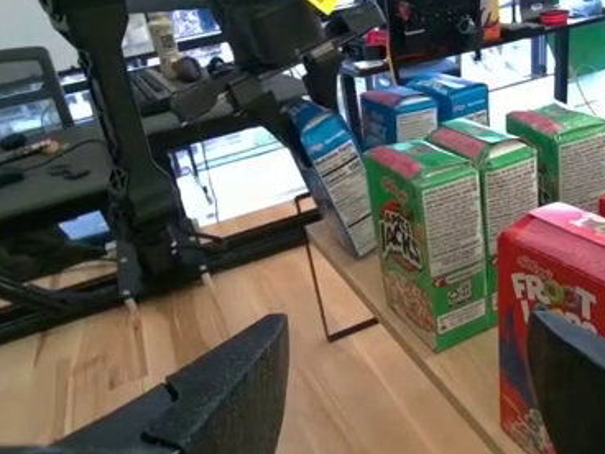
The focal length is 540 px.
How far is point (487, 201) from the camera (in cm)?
31.9
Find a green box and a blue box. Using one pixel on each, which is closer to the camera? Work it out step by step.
Green box: at (424, 189), depth ≈ 30.0 cm
Blue box: at (398, 109), depth ≈ 43.2 cm
Comparison: 30.0 < 43.2
Answer: green box
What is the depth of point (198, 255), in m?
0.78
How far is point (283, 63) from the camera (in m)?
0.40
